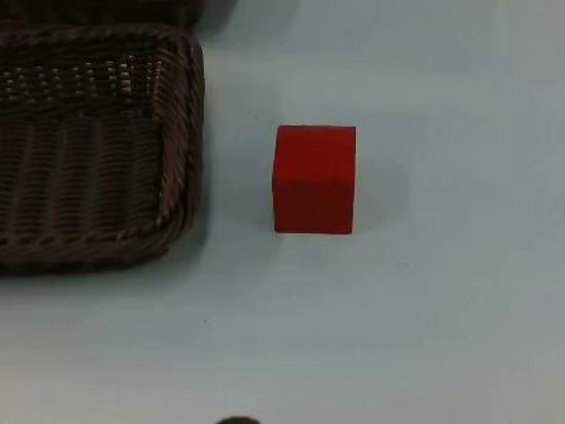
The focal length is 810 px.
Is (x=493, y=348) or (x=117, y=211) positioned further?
(x=117, y=211)

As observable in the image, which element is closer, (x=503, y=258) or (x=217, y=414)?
(x=217, y=414)

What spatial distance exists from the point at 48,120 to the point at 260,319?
0.738 feet

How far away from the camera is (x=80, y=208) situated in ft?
1.69

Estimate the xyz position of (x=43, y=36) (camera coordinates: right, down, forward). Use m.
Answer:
(-0.162, -0.119, 0.565)

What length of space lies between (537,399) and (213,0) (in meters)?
0.43

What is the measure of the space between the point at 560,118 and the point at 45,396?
1.276 feet

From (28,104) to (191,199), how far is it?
0.19 metres

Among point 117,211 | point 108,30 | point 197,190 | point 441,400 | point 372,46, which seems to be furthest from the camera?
point 372,46

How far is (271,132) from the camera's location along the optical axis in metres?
0.58

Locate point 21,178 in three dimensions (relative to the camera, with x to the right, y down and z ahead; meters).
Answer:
(-0.170, -0.022, 0.537)

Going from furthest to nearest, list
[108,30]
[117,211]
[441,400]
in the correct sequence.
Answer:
[108,30] > [117,211] > [441,400]

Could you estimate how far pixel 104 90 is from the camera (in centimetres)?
57.6

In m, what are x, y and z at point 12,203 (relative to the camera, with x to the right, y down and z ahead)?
(-0.171, -0.005, 0.521)

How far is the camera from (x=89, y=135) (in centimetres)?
56.4

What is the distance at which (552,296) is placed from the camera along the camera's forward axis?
1.541ft

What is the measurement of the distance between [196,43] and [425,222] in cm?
19.1

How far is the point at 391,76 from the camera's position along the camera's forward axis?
61.6 centimetres

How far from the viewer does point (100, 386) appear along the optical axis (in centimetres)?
44.0

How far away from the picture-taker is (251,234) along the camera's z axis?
0.51 m

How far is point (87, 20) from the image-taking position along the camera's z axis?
0.63m

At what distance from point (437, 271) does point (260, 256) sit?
0.11m

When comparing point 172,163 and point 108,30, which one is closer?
point 172,163
